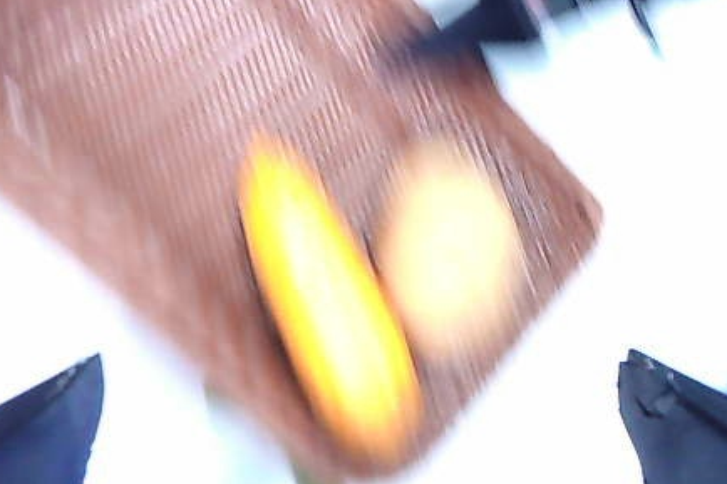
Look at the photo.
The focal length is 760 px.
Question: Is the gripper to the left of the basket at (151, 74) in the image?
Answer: No.

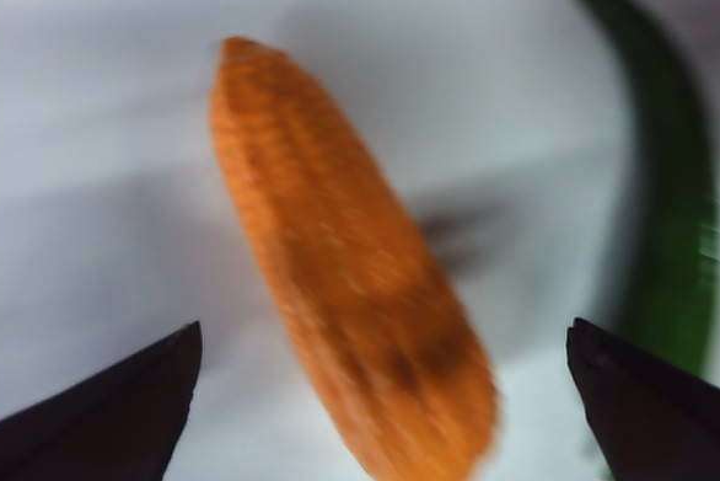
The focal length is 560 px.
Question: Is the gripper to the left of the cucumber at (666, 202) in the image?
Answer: Yes.

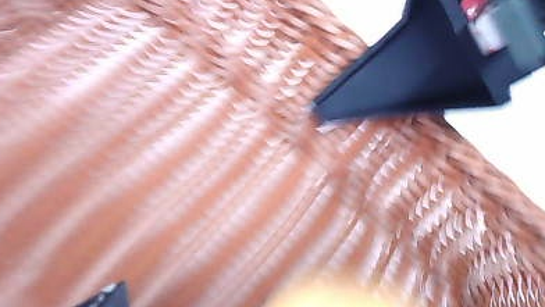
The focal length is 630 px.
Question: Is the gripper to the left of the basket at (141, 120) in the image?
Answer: No.

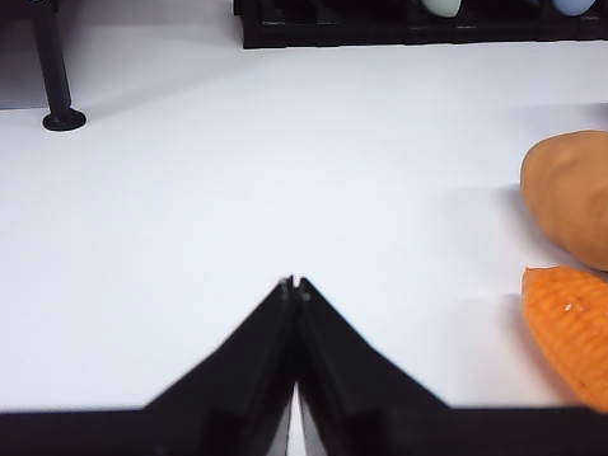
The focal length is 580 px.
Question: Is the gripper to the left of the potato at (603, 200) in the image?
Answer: Yes.

